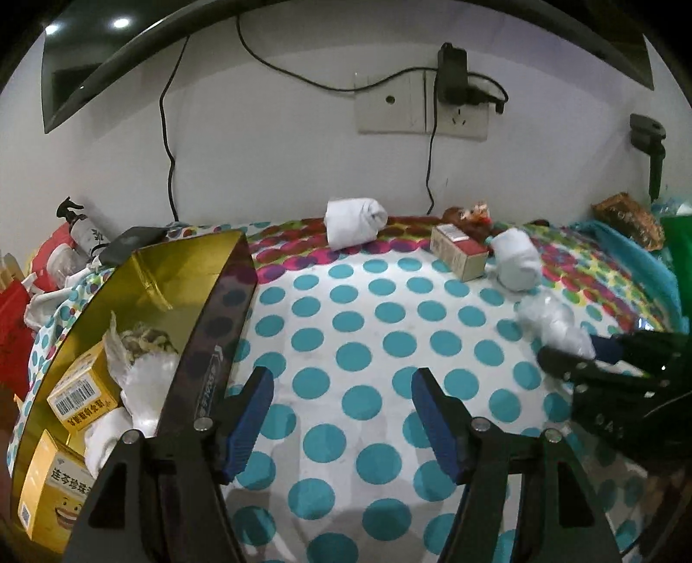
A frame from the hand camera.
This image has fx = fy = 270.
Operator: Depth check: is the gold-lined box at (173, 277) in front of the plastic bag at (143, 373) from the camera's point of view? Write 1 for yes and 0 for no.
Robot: 0
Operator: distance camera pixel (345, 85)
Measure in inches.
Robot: That's 9.4 inches.
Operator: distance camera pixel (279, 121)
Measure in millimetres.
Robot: I'd say 275 millimetres.
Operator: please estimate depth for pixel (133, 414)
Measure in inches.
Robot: 3.8 inches.
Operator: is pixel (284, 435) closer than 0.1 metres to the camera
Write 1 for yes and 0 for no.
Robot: 0
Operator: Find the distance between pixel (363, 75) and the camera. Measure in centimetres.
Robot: About 22.8 centimetres from the camera.
